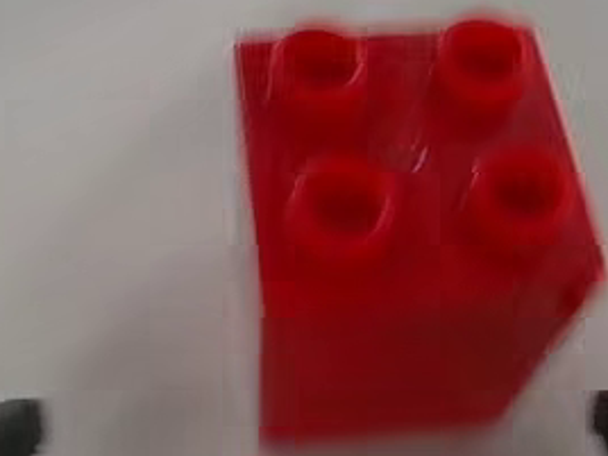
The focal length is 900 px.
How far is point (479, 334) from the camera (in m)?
0.093
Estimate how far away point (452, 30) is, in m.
0.096
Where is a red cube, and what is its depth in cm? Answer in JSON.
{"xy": [414, 225], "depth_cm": 8.9}
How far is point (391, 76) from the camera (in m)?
0.098
